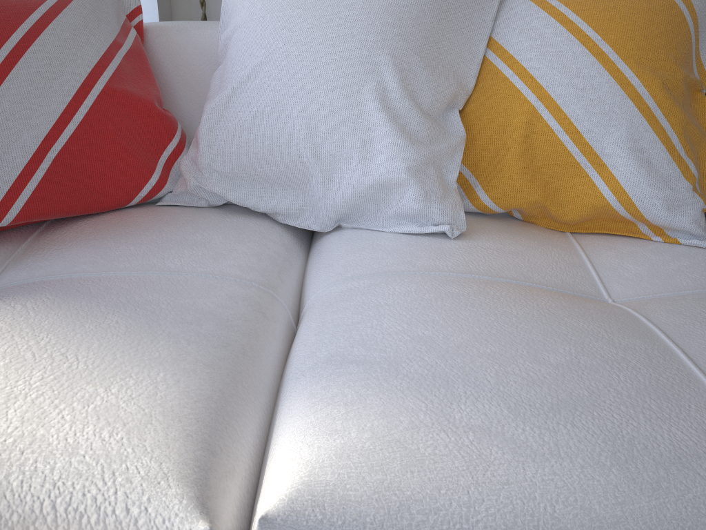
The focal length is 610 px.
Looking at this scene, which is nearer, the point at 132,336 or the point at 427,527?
the point at 427,527

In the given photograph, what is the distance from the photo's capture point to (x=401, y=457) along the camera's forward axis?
47cm

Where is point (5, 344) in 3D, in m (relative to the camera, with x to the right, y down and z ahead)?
(-0.34, 0.08, 0.60)

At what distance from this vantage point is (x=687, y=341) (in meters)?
0.65

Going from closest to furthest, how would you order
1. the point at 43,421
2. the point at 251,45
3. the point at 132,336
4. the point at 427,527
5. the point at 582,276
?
the point at 427,527 → the point at 43,421 → the point at 132,336 → the point at 582,276 → the point at 251,45

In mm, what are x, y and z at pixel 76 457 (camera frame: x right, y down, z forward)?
(-212, 147, 469)

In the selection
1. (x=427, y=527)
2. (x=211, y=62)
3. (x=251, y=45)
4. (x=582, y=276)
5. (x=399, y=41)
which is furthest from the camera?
(x=211, y=62)

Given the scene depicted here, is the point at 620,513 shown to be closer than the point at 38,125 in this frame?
Yes

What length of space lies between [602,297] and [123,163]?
0.75 meters

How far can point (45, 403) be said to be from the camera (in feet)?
1.69

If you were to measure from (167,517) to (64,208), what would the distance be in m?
0.64

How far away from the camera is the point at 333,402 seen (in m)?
0.54

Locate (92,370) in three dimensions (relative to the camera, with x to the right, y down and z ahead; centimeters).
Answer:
(-24, 10, 56)

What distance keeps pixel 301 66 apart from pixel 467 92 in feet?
0.88

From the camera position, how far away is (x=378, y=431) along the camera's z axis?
0.50 meters

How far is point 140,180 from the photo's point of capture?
1.01 meters

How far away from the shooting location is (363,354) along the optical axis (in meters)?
0.60

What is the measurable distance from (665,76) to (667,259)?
0.27 m

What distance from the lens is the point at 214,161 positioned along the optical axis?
1.00 m

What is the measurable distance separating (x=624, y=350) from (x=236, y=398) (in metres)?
0.39

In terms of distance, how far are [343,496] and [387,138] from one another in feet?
1.88

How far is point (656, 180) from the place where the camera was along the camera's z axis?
2.92 feet

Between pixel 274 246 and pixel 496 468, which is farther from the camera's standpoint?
pixel 274 246
